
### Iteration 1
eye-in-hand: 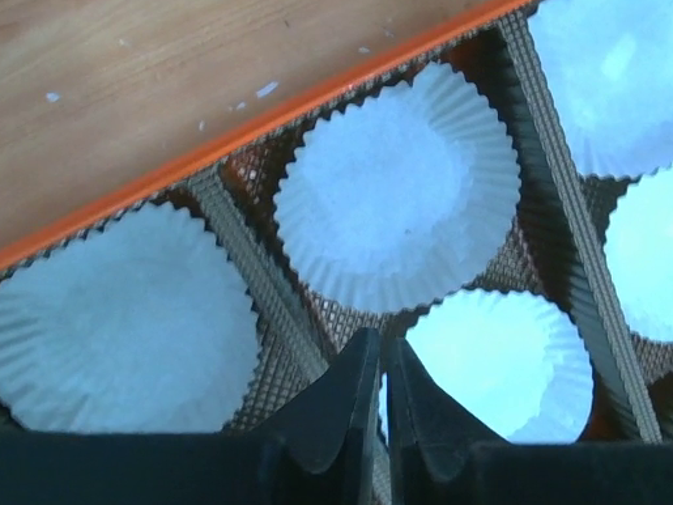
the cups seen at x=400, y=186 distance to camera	21 cm

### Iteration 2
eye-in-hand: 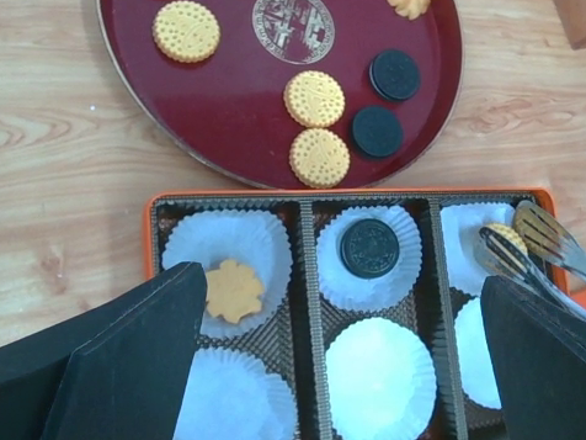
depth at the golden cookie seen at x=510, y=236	44 cm
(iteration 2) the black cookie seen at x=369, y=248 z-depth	41 cm
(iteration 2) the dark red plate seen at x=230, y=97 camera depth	41 cm
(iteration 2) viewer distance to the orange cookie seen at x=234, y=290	38 cm
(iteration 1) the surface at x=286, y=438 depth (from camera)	8 cm
